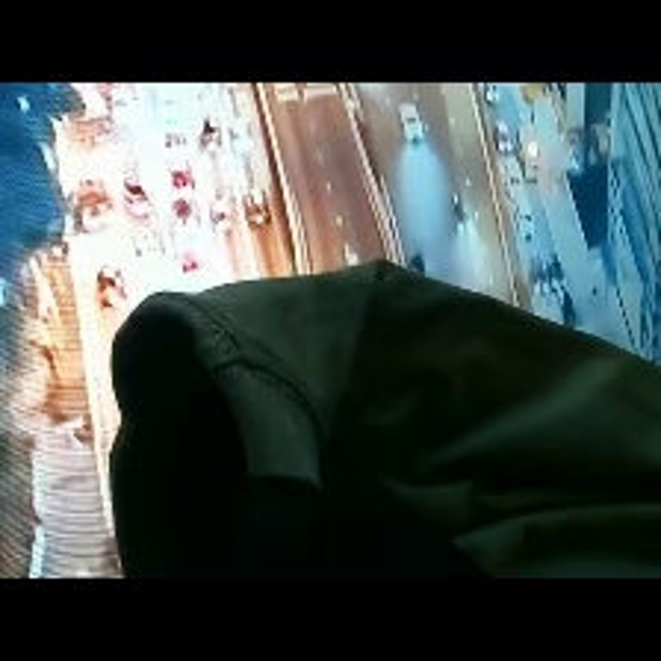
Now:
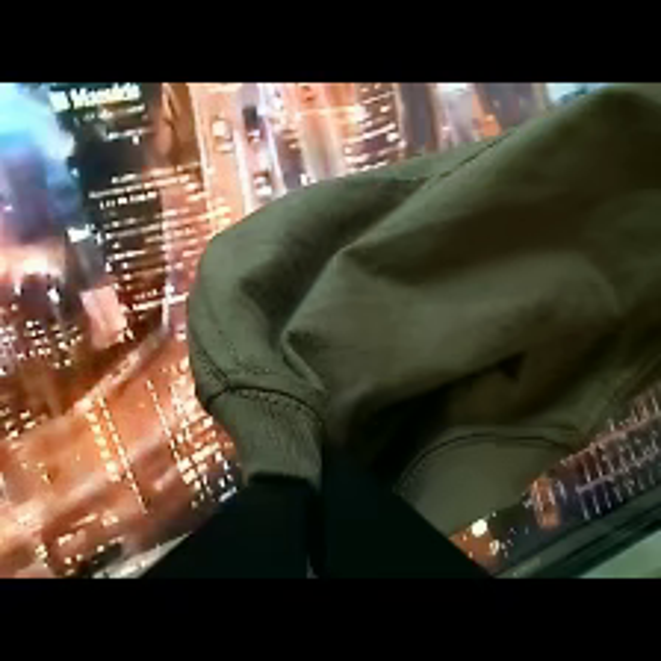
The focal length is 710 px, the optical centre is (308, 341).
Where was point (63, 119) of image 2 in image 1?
out of view
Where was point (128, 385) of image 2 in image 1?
out of view
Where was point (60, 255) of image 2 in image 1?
out of view
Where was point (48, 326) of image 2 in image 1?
out of view
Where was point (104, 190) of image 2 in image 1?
out of view
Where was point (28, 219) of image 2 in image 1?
out of view
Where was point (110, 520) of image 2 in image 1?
out of view
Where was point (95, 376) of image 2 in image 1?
out of view
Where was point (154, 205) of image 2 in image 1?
out of view
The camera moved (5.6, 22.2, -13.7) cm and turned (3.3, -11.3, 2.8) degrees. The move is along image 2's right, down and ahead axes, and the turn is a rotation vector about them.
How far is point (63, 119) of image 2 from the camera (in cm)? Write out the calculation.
In image 1: out of view, so can't triangulate
Depth ~ 35.5 cm
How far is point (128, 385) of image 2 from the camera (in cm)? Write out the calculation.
In image 1: out of view, so can't triangulate
Depth ~ 36.8 cm
